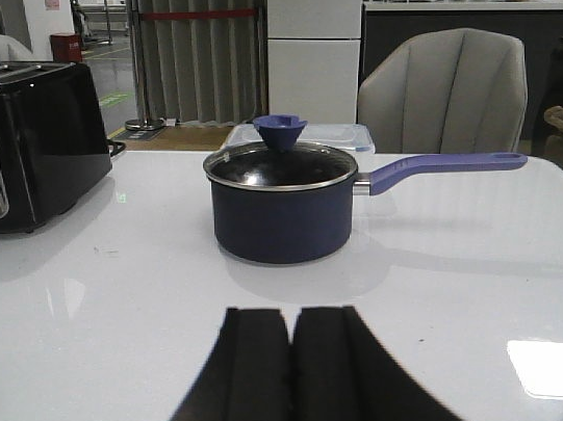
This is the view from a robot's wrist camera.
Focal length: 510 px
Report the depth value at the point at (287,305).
0.474 m.
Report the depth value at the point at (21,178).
0.582 m.
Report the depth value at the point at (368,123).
1.582 m.
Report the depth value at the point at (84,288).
0.504 m.
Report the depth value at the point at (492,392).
0.370 m.
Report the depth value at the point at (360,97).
1.573 m.
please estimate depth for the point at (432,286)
0.502 m.
